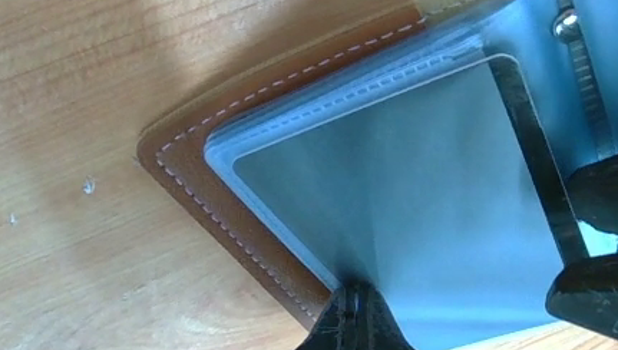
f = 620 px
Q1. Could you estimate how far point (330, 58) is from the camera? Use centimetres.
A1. 12.0 cm.

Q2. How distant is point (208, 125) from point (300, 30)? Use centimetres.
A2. 2.5 cm.

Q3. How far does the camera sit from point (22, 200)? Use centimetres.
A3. 11.7 cm.

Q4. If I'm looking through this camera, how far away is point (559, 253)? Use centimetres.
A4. 13.3 cm.

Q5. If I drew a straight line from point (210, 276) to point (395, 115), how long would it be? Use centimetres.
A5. 5.6 cm.

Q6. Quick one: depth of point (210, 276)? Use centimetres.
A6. 13.9 cm.

